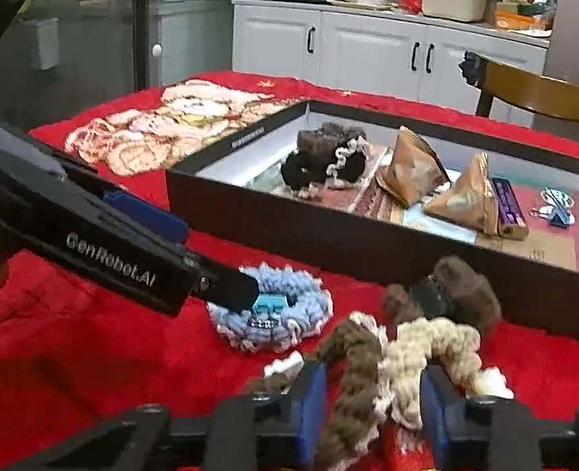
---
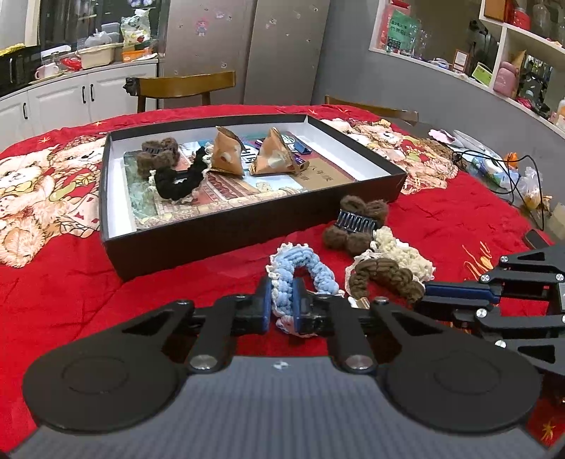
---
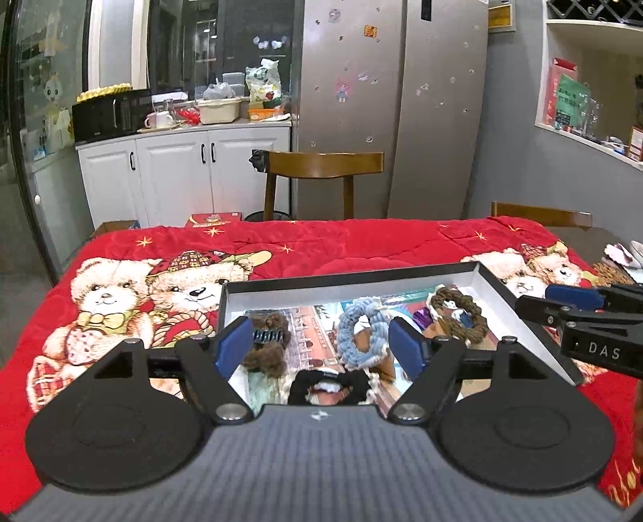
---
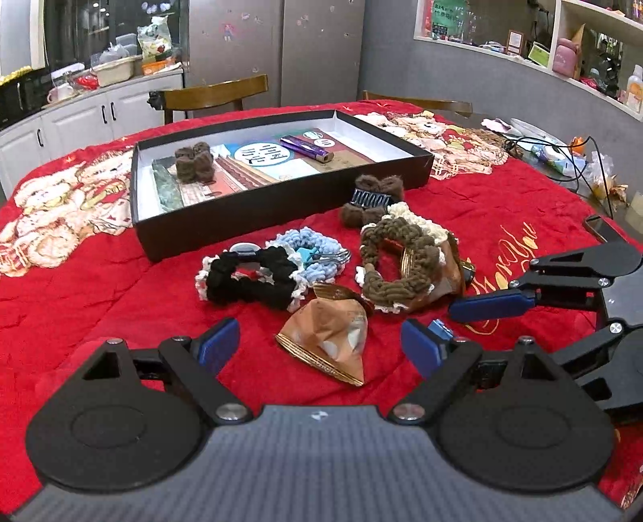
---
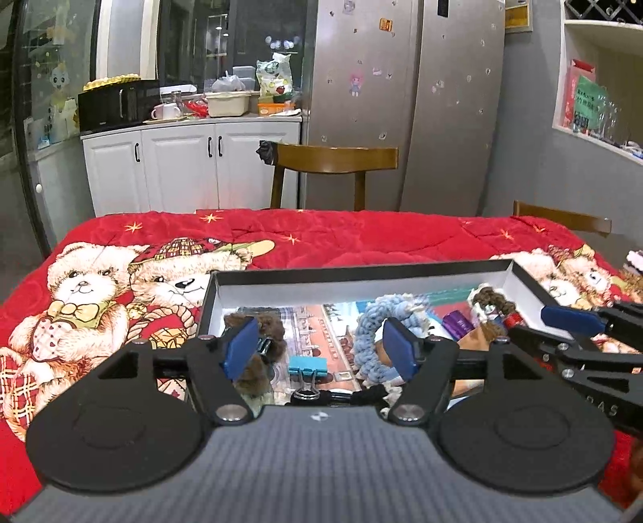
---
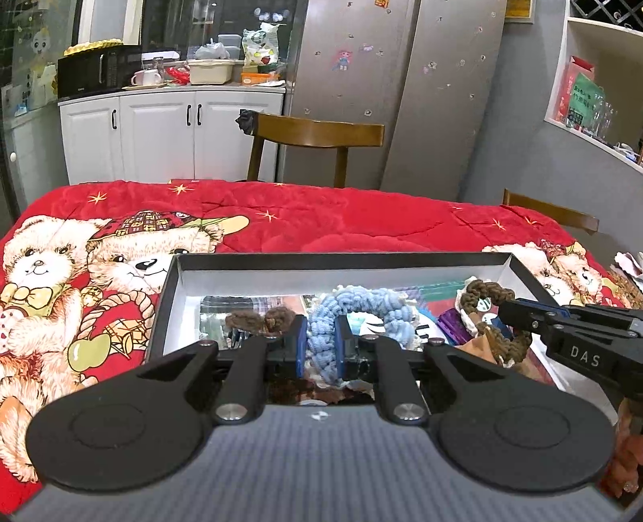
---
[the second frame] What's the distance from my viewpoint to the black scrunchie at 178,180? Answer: 236 mm
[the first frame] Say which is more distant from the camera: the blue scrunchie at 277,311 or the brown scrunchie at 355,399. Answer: the blue scrunchie
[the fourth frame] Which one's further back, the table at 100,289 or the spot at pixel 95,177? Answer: the spot at pixel 95,177
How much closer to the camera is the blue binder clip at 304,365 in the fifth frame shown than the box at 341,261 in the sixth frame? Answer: 37 mm
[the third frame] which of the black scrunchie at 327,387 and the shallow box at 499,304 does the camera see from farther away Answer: the shallow box
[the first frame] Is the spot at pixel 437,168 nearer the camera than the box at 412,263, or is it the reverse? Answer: the box at 412,263
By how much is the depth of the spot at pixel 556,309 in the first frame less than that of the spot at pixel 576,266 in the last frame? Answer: 118 mm
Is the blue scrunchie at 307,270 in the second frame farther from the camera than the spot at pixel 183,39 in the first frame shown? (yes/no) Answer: no
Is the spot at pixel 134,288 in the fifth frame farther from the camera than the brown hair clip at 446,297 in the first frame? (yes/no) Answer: yes
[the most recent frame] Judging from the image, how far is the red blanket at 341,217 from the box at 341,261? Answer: 136 mm
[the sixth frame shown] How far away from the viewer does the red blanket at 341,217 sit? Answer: 356 mm
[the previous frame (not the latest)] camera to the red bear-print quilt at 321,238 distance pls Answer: 390 mm
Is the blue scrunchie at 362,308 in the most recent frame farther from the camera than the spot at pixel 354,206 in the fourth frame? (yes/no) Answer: no
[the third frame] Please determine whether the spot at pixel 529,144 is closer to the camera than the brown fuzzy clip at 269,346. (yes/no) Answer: no
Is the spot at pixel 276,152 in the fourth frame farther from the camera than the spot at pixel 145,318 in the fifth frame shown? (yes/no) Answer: yes
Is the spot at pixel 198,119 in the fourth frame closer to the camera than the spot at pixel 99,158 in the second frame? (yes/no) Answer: no
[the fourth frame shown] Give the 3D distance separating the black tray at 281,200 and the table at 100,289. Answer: 170 mm
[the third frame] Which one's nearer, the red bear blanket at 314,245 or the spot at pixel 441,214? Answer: the red bear blanket at 314,245
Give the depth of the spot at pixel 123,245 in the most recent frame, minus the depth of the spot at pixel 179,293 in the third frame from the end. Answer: 53 mm
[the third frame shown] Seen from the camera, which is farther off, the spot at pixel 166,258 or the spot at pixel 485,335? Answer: the spot at pixel 166,258
